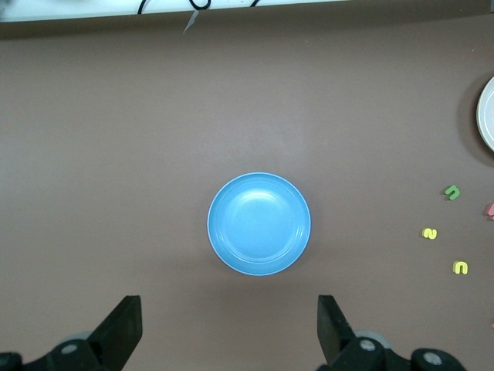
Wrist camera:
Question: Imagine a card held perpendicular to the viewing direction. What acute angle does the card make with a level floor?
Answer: About 1 degree

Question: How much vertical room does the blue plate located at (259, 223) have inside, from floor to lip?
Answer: About 1.7cm

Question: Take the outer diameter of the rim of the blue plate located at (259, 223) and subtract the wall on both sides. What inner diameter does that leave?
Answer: About 18.6cm

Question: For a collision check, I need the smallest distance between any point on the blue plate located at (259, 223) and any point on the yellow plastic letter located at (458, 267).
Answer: About 29.4cm

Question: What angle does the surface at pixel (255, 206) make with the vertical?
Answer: About 90 degrees

